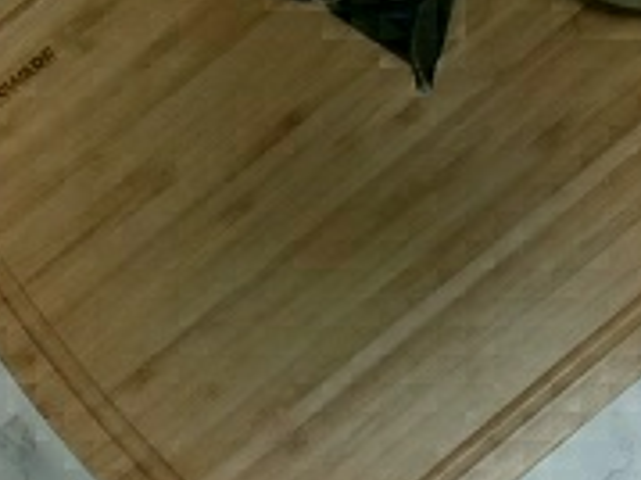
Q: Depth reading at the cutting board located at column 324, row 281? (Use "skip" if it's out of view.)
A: 43.8 centimetres
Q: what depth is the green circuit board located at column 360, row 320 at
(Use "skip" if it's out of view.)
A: skip
